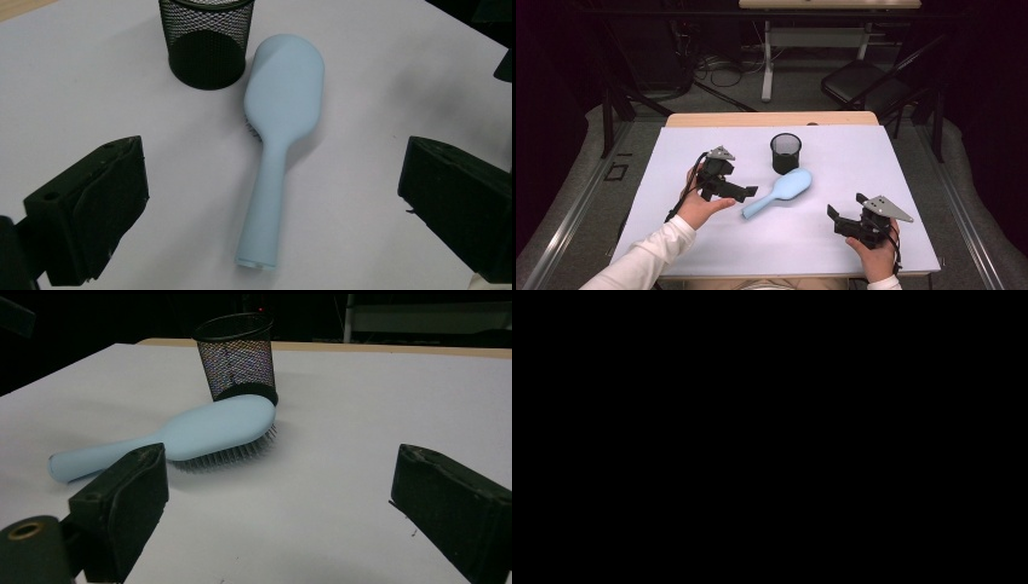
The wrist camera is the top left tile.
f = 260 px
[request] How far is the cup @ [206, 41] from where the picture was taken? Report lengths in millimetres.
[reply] Approximately 219 mm.
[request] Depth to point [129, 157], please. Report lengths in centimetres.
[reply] Approximately 7.3 cm.
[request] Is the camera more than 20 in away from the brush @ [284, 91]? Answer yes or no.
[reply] No.
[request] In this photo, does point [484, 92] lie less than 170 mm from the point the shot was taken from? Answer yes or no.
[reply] No.
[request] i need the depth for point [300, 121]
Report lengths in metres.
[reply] Approximately 0.231 m.
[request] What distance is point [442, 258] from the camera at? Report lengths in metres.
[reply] Approximately 0.234 m.
